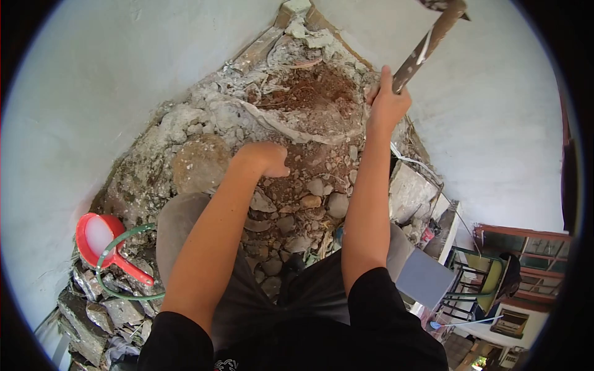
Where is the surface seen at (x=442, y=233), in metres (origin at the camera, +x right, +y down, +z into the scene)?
(0.909, 0.267, 0.801)

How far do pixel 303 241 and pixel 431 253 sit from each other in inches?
30.56

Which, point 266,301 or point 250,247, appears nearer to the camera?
point 266,301

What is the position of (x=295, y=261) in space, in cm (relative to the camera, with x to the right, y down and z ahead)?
(3.3, 27.6, 67.7)

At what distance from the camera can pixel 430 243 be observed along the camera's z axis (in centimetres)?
82.5

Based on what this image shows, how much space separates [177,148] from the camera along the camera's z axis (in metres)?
0.49

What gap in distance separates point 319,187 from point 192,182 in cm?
41.5

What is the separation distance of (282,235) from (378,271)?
422 millimetres

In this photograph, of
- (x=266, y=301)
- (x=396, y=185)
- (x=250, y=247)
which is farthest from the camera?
(x=396, y=185)

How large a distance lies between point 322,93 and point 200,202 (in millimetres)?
596

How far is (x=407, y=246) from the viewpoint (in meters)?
0.36

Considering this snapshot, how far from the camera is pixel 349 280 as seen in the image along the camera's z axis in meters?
0.29

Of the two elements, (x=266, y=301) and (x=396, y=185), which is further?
(x=396, y=185)

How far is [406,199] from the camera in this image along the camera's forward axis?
28.83 inches

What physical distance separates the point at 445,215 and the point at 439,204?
165mm

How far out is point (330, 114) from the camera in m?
0.60

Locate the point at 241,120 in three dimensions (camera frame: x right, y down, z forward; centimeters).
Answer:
(-13.9, -21.1, 55.6)

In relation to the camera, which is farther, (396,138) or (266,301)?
(396,138)

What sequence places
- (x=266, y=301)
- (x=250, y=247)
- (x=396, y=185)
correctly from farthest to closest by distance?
1. (x=396, y=185)
2. (x=250, y=247)
3. (x=266, y=301)

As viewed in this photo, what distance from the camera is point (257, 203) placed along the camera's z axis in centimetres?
60.7

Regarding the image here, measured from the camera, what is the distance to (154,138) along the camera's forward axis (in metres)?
0.47

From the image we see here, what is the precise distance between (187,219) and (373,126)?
1.099 ft

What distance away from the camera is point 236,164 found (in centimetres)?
26.5
